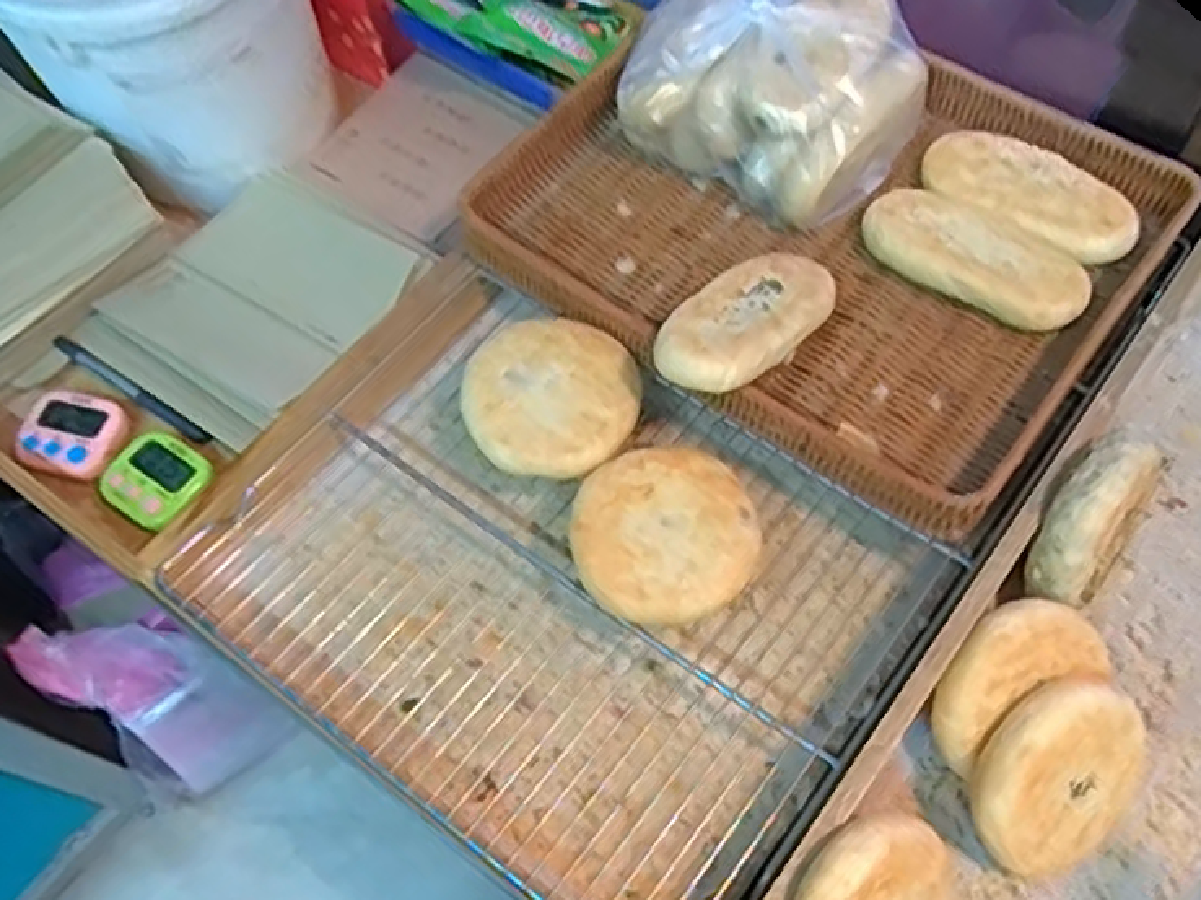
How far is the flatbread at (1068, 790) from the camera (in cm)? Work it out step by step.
Edge pixels: (1121, 690), (993, 860)
Actual size ≈ 11.5 cm
Size in pixels = √((1121 - 993)² + (860 - 690)²) = 213 px
Focal length ≈ 980 px
Depth = focal length × actual size / size in pixels = 980 × 11.5 / 213 = 52.9 cm
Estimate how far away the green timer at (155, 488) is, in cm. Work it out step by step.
Edge pixels: (185, 440), (124, 516)
Actual size ≈ 6.5 cm
Size in pixels = √((185 - 124)² + (516 - 440)²) = 97 px
Depth = focal length × actual size / size in pixels = 980 × 6.5 / 97 = 65.7 cm
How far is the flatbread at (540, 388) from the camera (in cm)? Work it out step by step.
Edge pixels: (459, 395), (643, 395)
Actual size ≈ 11.5 cm
Size in pixels = 643 - 459 = 184 px
Depth = focal length × actual size / size in pixels = 980 × 11.5 / 184 = 61.2 cm
